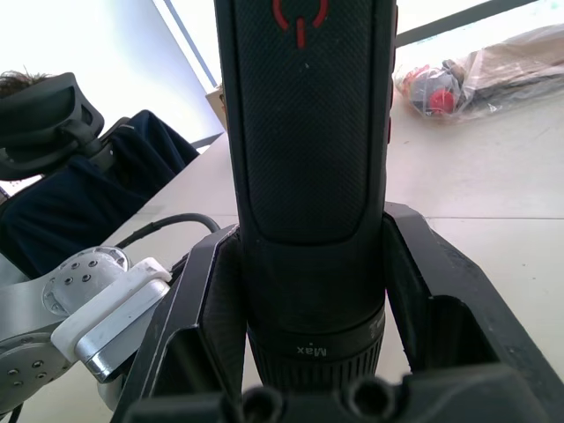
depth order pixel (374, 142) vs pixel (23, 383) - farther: Pixel (23, 383)
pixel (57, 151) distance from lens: 34.4 inches
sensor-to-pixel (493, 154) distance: 14.5 inches
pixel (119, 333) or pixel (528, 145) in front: Pixel (119, 333)
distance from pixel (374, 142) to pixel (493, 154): 14.7 inches
